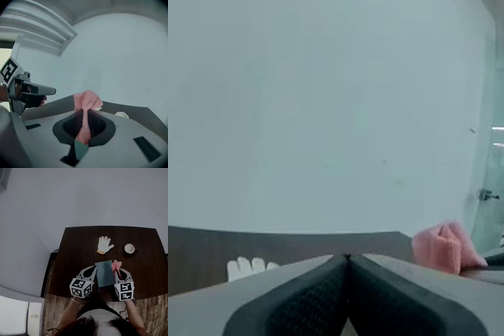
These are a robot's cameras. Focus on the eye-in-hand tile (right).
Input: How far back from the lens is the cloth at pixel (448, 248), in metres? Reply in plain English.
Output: In camera coordinates, the cloth at pixel (448, 248) has a depth of 0.16 metres.
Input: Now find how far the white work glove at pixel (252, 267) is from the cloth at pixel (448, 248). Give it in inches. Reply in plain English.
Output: The actual distance between the cloth at pixel (448, 248) and the white work glove at pixel (252, 267) is close to 18 inches.
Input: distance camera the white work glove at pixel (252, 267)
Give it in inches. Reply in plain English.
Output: Along the camera's viewing axis, the white work glove at pixel (252, 267) is 19 inches out.
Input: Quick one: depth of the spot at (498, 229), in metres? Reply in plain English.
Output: In this image, the depth of the spot at (498, 229) is roughly 1.59 metres.
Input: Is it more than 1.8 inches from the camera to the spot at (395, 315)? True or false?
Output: True
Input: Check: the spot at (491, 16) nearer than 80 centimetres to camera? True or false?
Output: False
